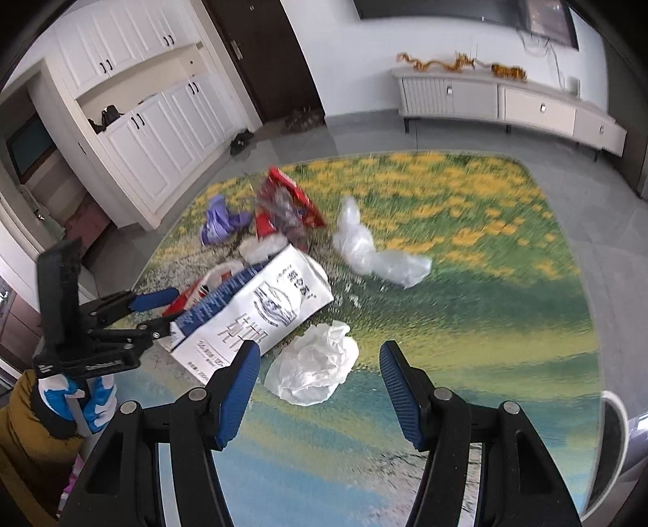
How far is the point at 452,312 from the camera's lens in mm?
167

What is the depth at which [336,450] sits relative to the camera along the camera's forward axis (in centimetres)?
13.6

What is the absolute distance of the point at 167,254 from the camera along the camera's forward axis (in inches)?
14.03

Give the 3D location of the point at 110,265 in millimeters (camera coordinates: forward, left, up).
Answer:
(1653, 1878, 153)

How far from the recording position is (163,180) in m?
1.61

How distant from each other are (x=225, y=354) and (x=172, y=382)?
95 millimetres

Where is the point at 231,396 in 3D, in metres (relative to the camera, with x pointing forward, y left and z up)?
(0.078, 0.031, -0.040)

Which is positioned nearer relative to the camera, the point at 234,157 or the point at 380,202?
the point at 380,202

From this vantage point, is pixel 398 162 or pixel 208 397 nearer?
pixel 208 397

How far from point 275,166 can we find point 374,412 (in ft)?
5.39

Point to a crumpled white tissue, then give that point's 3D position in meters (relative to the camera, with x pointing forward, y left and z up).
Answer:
(316, 369), at (0.150, 0.002, -0.054)

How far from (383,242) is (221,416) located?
0.665ft

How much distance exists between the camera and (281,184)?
232 millimetres

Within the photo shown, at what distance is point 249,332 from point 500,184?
317 mm

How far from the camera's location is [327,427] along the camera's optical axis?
0.15 m

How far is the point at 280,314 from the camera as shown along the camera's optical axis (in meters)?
0.19

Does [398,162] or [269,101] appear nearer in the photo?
[398,162]

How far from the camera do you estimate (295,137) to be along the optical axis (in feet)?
5.72

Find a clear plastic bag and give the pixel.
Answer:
(362, 253)
